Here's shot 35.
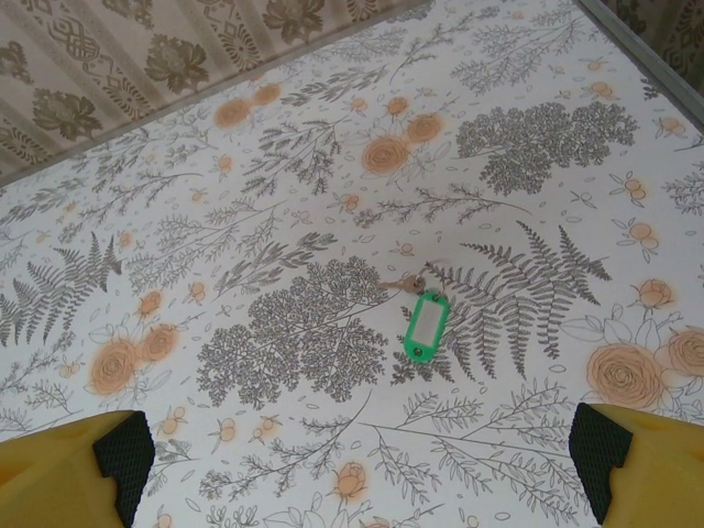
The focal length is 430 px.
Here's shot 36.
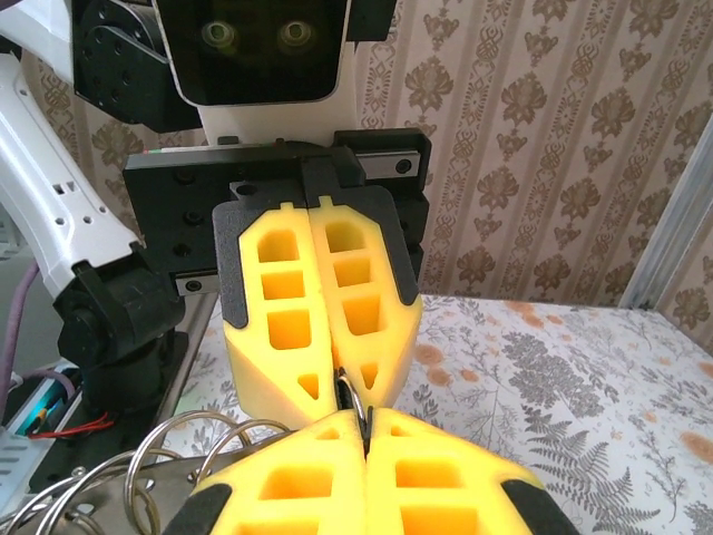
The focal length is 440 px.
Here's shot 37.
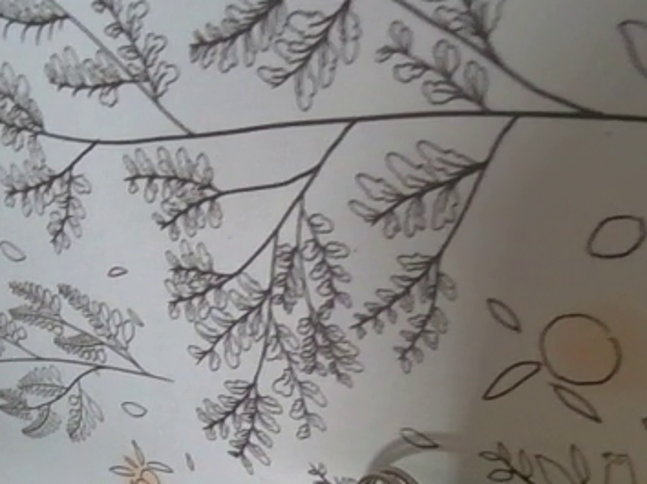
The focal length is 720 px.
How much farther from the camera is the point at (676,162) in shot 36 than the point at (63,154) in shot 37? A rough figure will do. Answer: 566 mm
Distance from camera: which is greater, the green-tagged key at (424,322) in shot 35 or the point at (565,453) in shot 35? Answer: The green-tagged key at (424,322) in shot 35
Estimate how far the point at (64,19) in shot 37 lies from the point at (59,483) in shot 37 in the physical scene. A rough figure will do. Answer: 100 mm
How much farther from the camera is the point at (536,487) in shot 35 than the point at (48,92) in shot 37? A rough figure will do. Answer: 119 mm
